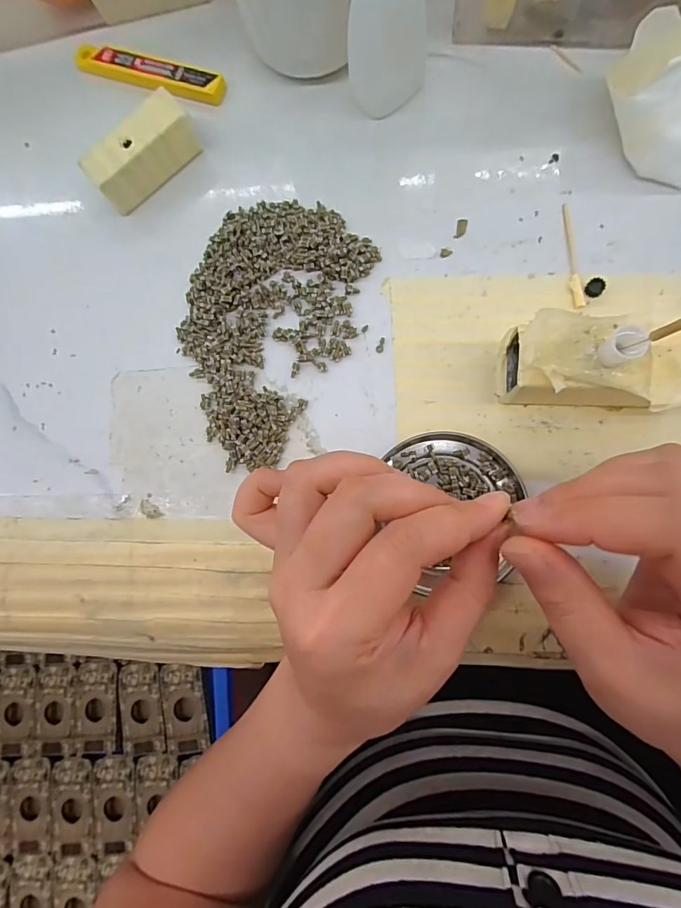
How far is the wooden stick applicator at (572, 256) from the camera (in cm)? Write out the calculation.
Endpoints: (562, 205), (582, 308)
Actual span ≈ 5.6 cm
Span in pixels = √((582 − 562)² + (308 − 205)²) = 105 px
Focal length ≈ 440 px
Distance from the camera = focal length × actual span ÷ span in pixels = 440 × 5.6 ÷ 105 = 23.5 cm
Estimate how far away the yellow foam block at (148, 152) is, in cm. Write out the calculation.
Endpoints: (100, 191), (187, 114)
Actual span ≈ 6.9 cm
Span in pixels = √((187 − 100)² + (191 − 114)²) = 116 px
Distance from the camera = focal length × actual span ÷ span in pixels = 440 × 6.9 ÷ 116 = 26.2 cm
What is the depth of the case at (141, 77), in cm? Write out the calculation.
Endpoints: (76, 53), (226, 92)
Actual span ≈ 9.7 cm
Span in pixels = √((226 − 76)² + (92 − 53)²) = 155 px
Distance from the camera = focal length × actual span ÷ span in pixels = 440 × 9.7 ÷ 155 = 27.5 cm
